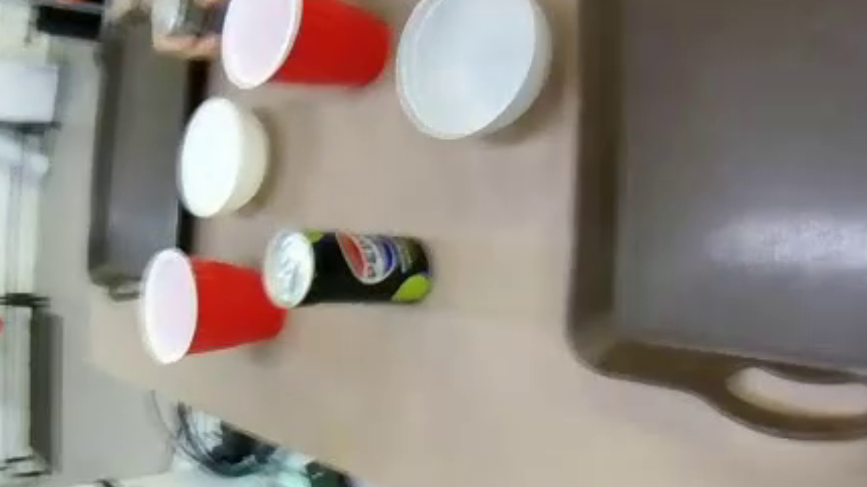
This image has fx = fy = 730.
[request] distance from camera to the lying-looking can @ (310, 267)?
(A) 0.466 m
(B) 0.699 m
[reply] A
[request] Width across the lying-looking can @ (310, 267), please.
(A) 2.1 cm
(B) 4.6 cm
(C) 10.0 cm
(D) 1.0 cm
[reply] B
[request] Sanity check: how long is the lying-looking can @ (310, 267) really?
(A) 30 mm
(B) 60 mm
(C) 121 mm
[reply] C
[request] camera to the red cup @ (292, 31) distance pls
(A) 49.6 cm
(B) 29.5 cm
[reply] A
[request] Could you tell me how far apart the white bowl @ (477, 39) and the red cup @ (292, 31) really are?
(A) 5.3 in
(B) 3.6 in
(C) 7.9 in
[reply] A
